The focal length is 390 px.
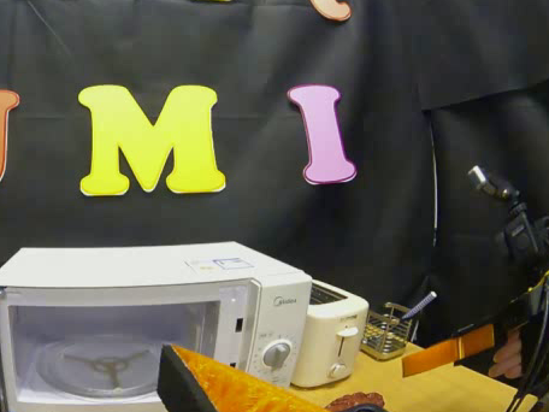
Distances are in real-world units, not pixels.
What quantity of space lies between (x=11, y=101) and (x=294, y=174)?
0.705m

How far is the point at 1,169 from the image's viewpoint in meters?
0.663

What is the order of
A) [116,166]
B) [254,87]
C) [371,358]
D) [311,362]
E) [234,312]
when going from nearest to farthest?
1. [234,312]
2. [311,362]
3. [371,358]
4. [116,166]
5. [254,87]

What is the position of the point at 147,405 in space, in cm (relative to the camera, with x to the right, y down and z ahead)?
(-13.5, 30.6, 44.0)

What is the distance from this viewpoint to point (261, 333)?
447 millimetres

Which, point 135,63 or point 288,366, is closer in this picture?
point 288,366

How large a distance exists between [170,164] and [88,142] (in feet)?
0.651

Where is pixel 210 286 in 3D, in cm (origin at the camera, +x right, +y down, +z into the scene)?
(-6.9, 10.3, 43.2)

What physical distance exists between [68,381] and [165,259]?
0.823 feet

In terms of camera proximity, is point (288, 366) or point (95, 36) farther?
point (95, 36)

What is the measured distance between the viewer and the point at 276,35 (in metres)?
0.975

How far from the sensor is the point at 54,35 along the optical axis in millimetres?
724

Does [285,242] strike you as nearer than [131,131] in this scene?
No

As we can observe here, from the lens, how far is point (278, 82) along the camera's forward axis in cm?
97.5

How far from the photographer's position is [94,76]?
780 mm

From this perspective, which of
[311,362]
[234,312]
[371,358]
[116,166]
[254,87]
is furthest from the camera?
[254,87]

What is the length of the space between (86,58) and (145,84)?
0.530 feet

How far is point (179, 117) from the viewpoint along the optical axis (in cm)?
87.5

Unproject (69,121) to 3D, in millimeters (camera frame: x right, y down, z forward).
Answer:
(-446, -220, 747)

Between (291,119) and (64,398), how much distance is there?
2.763 feet

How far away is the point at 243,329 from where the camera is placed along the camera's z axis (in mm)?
459

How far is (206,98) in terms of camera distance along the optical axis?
2.972 feet

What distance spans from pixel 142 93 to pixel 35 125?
0.271 m
